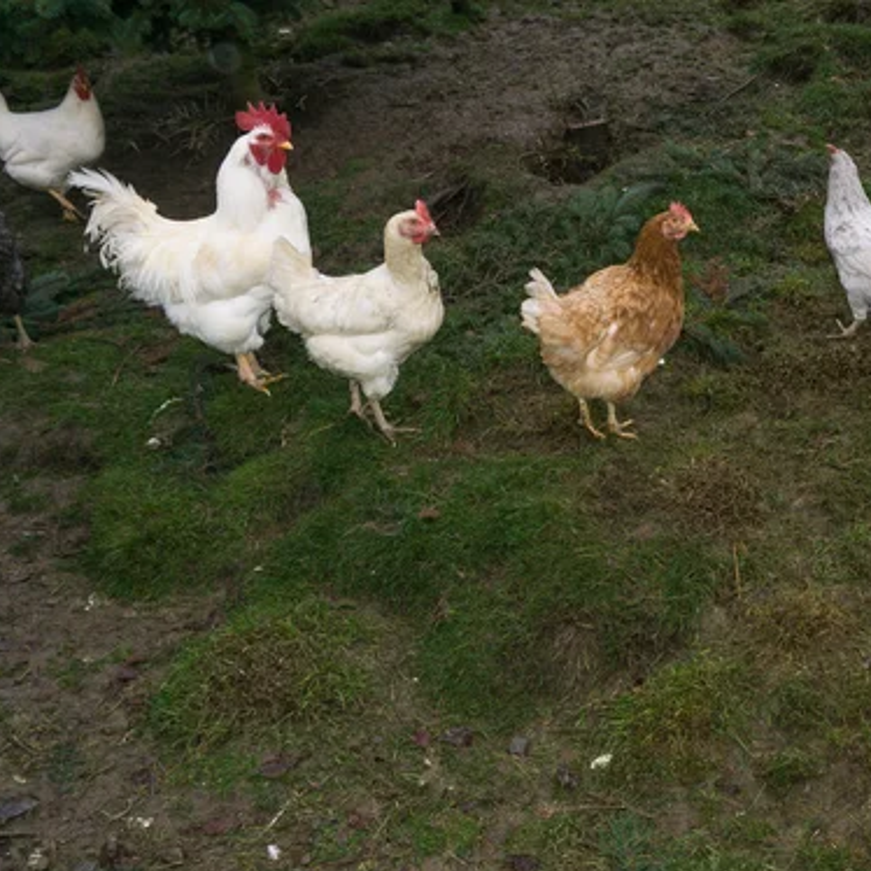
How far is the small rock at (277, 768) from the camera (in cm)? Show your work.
Edge pixels: (260, 775), (299, 755)
Physical size ≈ 16.1 cm
Size in pixels = √((299 - 260)² + (775 - 755)²) = 44 px
Focal length ≈ 1110 px
Depth = focal length × physical size / size in pixels = 1110 × 16.1 / 44 = 406.2 cm
